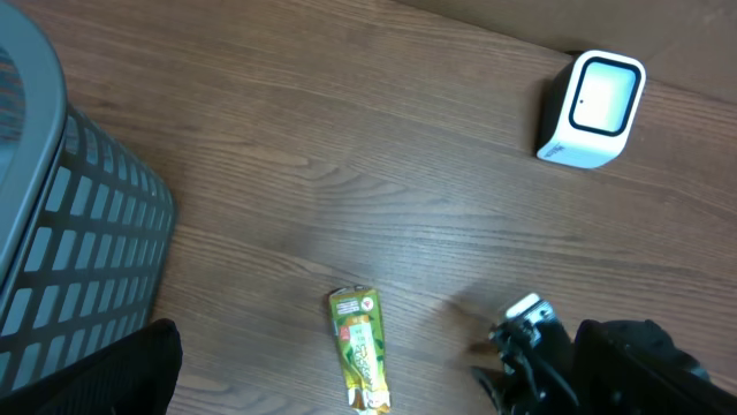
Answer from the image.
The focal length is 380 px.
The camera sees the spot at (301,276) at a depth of 45.5 cm.
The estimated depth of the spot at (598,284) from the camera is 48.4 cm.
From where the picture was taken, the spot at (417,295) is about 46.3 cm away.
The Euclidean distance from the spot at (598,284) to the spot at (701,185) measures 21.5 cm.
